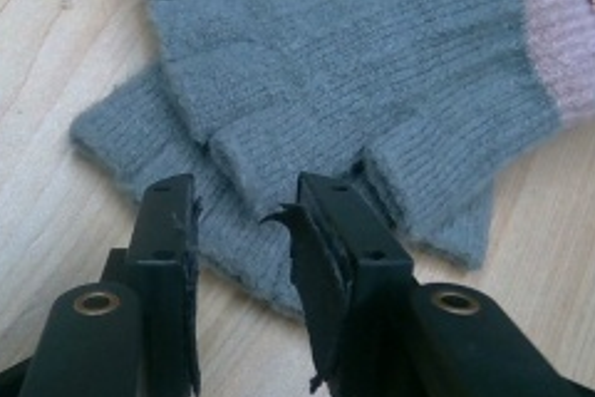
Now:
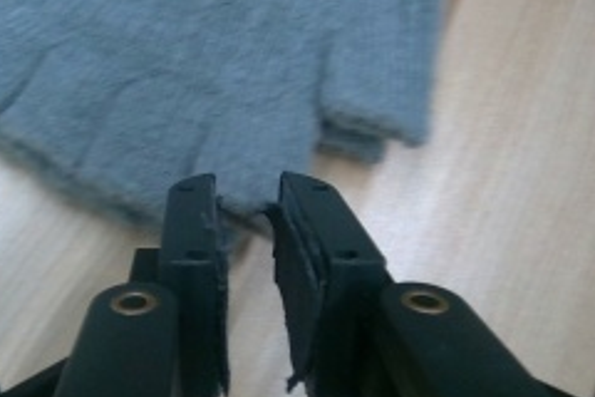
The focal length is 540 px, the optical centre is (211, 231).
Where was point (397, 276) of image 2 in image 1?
hidden
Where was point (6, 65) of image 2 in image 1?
[164, 147]
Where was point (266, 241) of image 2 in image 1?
hidden
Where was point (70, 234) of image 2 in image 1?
[219, 309]
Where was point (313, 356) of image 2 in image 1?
on the gripper
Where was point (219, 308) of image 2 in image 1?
on the gripper
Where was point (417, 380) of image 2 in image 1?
on the gripper
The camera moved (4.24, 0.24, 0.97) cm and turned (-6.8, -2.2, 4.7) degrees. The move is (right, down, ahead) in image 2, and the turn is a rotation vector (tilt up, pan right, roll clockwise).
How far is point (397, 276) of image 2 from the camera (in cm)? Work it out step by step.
Match in image 1: hidden, so can't triangulate
Estimated depth ≈ 13.6 cm
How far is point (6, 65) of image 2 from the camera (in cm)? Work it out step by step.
Match in image 1: (164, 147)
Lens distortion: small
With the camera's turn undone = (164, 147) rotated by (6.8, 2.2, -4.7) degrees = (174, 84)
Parallax in x = 174 − 6 = 168 px
Pixels from centre = 174 − 211 = -37 px
Depth = (focal length × move right − pixels from centre × move ahead) ÷ parallax = (540 × 4.24 − (-37) × 0.97) ÷ 168 = (2289.6 − (-35.89)) ÷ 168 = 2325.49 ÷ 168 = 13.8 cm
